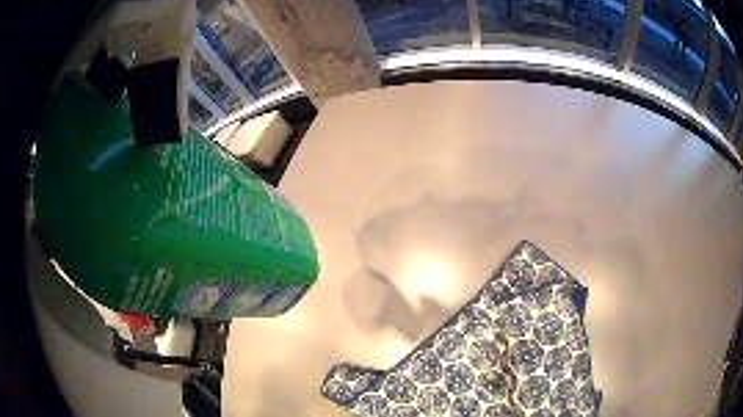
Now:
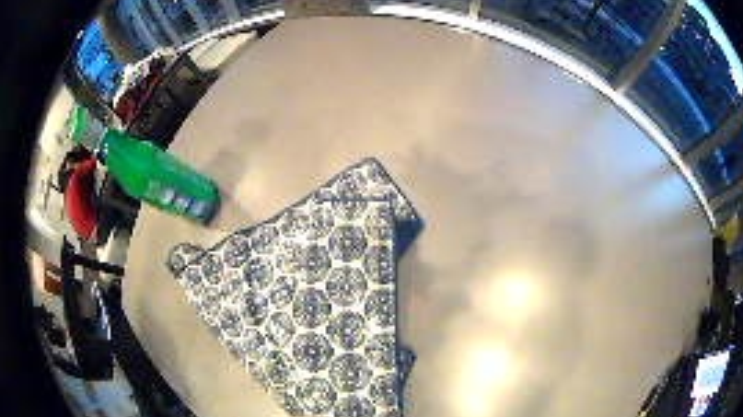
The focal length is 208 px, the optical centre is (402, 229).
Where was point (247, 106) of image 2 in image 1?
[347, 201]
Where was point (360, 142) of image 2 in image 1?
[504, 226]
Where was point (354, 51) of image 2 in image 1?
[438, 124]
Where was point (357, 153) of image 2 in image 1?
[507, 238]
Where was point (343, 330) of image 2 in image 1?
[560, 396]
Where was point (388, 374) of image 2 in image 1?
[590, 411]
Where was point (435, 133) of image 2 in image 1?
[560, 202]
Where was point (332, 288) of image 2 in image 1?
[549, 369]
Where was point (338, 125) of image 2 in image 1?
[473, 212]
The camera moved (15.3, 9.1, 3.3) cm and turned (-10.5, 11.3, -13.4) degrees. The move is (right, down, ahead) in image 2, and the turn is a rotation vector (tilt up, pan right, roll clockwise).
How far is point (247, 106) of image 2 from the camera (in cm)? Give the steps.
In image 1: (347, 201)
Lens distortion: too large to triangulate
Depth by eye ≈ 30.4 cm
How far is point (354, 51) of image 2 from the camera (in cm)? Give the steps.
In image 1: (438, 124)
Lens distortion: too large to triangulate
Depth by eye ≈ 33.3 cm
